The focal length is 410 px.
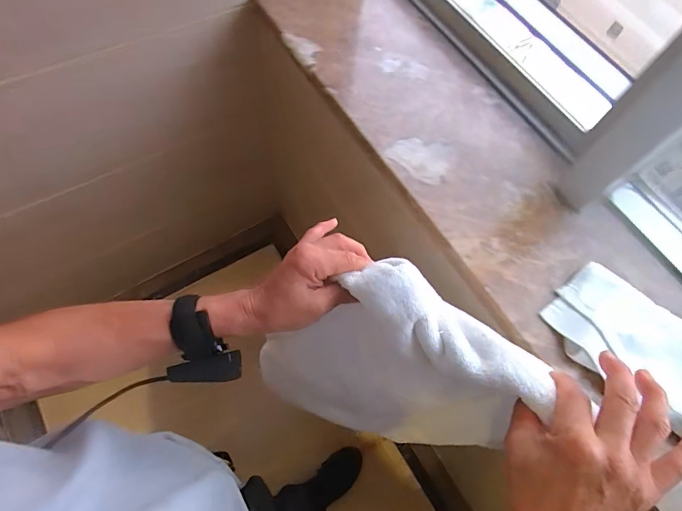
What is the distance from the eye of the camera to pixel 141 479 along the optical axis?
1.089ft

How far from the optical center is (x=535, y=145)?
70.1 centimetres

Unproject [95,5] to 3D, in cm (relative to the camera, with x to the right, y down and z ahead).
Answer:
(-39.7, -40.4, 65.9)

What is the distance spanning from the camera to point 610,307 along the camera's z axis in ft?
1.831

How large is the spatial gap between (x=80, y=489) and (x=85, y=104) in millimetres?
744

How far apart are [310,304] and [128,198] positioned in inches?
32.87

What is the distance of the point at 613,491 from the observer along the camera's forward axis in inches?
10.99

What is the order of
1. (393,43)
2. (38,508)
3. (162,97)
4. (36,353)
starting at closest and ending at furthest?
(38,508) → (36,353) → (393,43) → (162,97)

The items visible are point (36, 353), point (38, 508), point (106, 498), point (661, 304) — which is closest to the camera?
point (38, 508)

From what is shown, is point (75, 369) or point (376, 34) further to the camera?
point (376, 34)

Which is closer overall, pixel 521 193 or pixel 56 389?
pixel 56 389

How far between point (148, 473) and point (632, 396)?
0.391 m

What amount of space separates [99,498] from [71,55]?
28.01 inches

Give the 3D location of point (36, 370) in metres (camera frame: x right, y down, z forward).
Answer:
(-0.255, 0.096, 0.341)

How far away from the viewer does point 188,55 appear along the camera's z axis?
84.0 centimetres

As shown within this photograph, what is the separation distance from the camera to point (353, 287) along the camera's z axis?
0.384 m

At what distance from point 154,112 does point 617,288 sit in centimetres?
94.7

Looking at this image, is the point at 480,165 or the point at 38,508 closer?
the point at 38,508

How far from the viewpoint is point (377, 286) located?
0.366 meters

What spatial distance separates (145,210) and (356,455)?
3.017ft

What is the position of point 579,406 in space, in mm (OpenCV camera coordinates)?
(180, 114, 308)

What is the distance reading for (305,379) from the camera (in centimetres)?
52.4

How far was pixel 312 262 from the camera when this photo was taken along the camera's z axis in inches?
15.37
